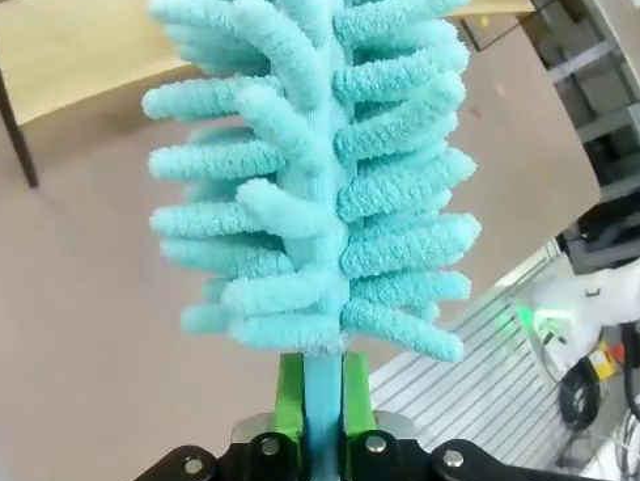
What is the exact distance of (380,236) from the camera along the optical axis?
0.12m

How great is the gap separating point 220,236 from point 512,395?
3.214 ft

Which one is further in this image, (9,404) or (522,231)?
(522,231)

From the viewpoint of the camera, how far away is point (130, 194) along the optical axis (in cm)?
59.4

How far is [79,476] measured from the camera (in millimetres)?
483

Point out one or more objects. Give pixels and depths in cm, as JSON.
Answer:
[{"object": "teal microfibre duster", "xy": [316, 139], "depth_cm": 10.2}]

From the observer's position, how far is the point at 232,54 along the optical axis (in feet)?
0.35

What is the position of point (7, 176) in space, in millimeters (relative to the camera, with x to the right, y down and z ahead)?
(-403, -88, 518)

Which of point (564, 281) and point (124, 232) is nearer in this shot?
point (124, 232)

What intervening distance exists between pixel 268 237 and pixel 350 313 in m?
0.03

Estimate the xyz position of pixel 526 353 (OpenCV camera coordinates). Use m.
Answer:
(0.461, 0.246, 0.968)

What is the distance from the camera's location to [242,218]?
0.358 ft

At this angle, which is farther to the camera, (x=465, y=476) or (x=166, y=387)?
(x=166, y=387)

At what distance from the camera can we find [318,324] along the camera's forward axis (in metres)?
0.12

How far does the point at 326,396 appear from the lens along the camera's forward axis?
120mm

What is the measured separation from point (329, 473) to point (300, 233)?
0.226 ft

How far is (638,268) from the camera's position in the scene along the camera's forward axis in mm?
805

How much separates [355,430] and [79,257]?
53.6cm
